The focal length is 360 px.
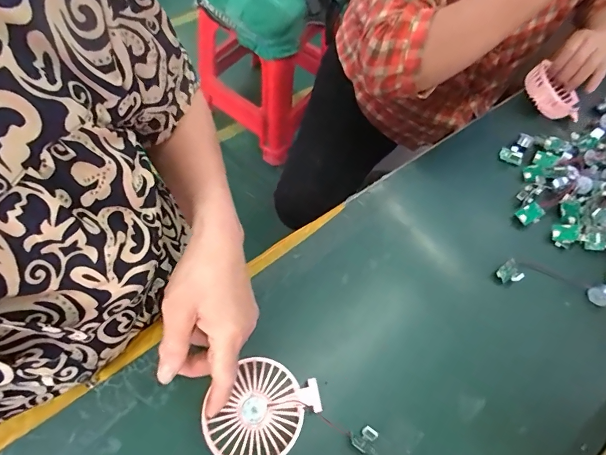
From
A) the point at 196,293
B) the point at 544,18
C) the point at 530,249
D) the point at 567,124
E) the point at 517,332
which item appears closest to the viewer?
the point at 196,293

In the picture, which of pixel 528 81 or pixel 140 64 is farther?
pixel 528 81

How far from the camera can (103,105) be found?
0.744 feet

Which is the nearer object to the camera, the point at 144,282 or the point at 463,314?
the point at 144,282

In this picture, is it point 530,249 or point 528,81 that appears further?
point 528,81

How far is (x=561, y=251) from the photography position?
46.6 centimetres

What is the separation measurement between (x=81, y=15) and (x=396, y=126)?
67.7 cm

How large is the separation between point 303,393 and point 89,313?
7.90 inches

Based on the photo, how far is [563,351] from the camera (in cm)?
41.0

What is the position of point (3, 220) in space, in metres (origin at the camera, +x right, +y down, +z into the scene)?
(-0.155, -0.004, 0.194)

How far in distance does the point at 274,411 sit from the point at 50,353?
19.5cm

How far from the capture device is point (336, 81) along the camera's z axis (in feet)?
2.877

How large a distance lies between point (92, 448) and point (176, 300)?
6.66 inches

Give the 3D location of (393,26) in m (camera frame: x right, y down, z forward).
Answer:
(0.119, -0.261, 0.472)

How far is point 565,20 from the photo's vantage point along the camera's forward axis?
0.677 m

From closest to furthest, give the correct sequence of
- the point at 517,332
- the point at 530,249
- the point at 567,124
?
the point at 517,332 → the point at 530,249 → the point at 567,124

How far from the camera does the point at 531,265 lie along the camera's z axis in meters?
0.454

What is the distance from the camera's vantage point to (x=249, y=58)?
5.376 feet

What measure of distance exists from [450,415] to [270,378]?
0.206 meters

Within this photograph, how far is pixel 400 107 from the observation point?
73.8cm

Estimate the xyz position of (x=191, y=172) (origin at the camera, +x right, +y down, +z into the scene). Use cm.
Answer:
(-10.2, -5.1, 33.7)

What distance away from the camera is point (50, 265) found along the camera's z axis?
231mm

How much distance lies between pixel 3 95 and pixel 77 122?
0.112 feet
